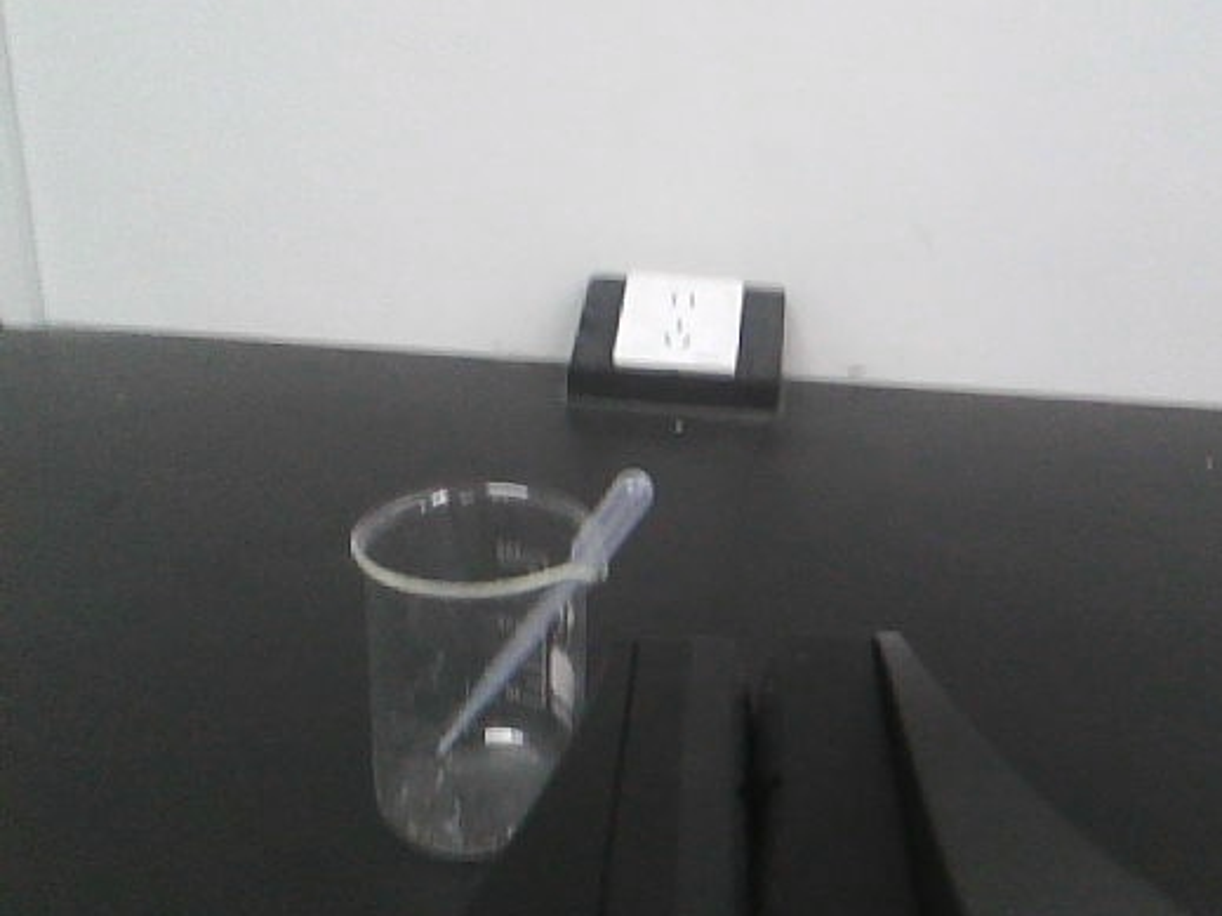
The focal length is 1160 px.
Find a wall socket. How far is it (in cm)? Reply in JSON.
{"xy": [681, 333], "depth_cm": 81.4}
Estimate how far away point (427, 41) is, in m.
0.82
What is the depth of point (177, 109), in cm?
83.9
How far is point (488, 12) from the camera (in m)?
0.81
